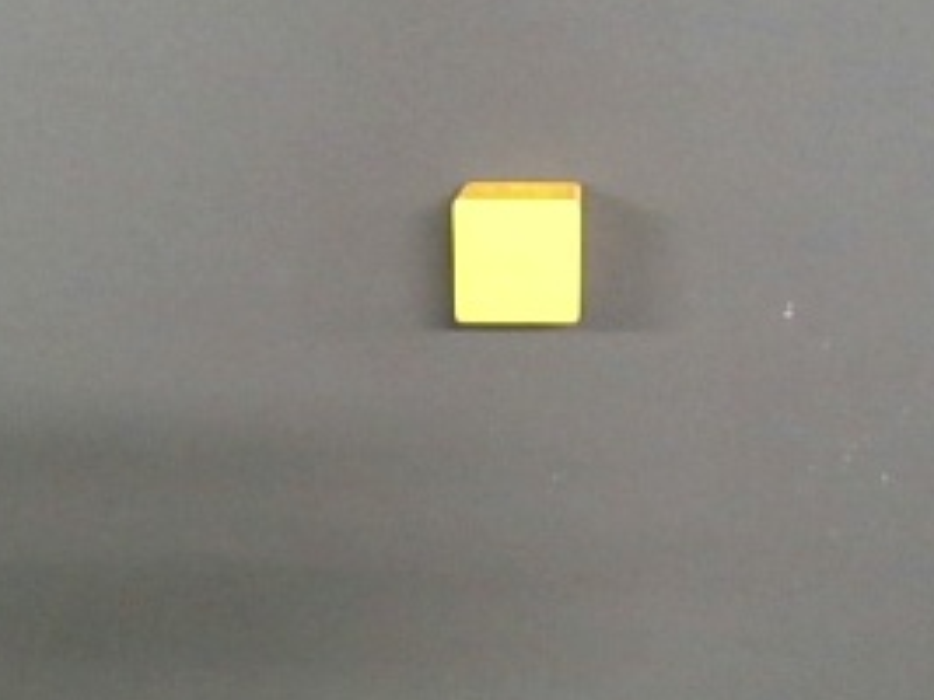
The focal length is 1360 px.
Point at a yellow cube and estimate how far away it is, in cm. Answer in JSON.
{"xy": [515, 229], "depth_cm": 53.3}
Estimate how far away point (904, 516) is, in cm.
60.2
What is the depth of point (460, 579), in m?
0.620
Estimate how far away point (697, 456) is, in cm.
60.0
